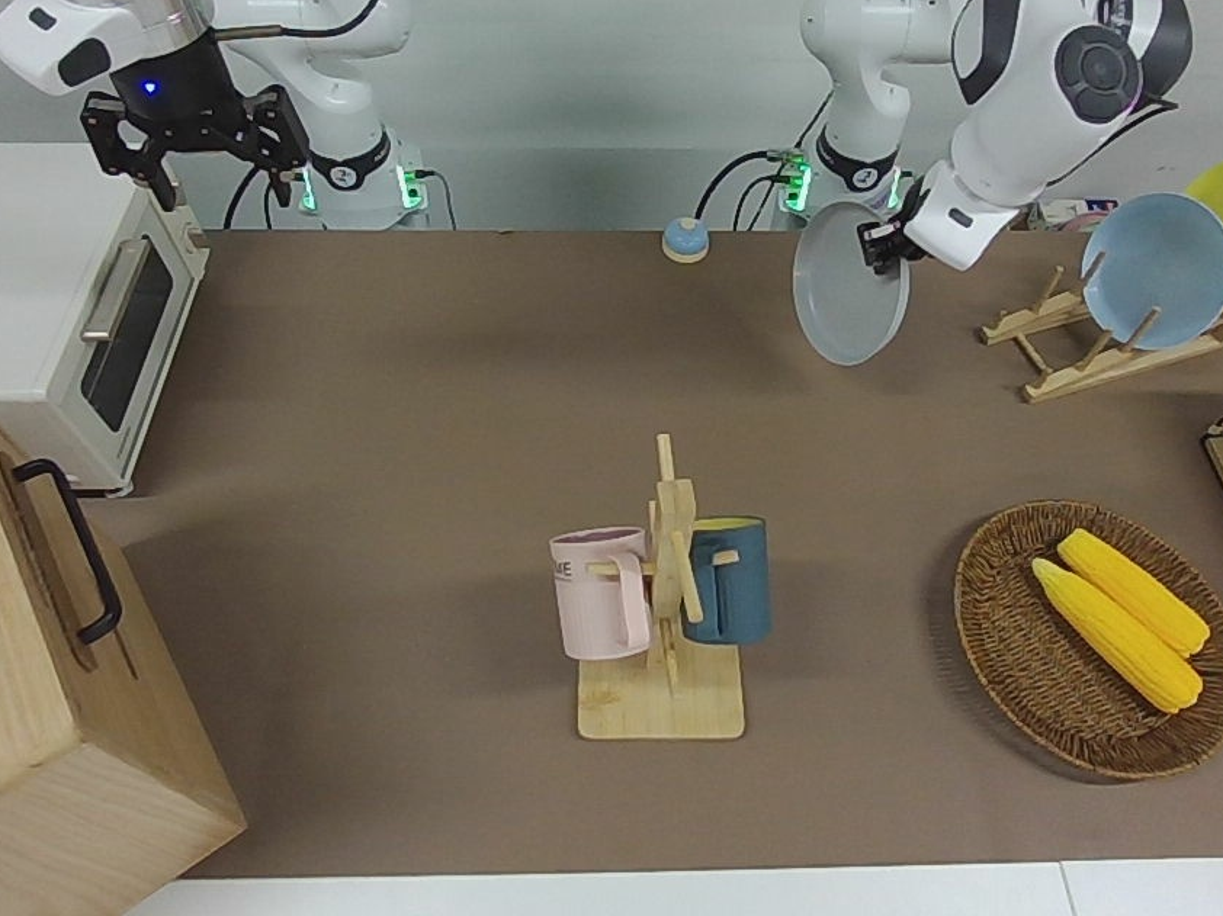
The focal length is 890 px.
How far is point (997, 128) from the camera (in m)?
0.70
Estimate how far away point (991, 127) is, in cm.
70.8
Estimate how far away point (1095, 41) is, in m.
0.66
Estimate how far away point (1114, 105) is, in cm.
65.4
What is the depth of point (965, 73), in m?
0.74
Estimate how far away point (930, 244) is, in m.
0.77
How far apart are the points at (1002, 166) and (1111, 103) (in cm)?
8.6
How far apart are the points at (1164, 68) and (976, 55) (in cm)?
15.1
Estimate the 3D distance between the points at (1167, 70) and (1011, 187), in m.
0.15
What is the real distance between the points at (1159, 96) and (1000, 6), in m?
0.16
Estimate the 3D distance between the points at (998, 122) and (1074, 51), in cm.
7.0
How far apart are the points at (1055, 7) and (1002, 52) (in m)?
0.05
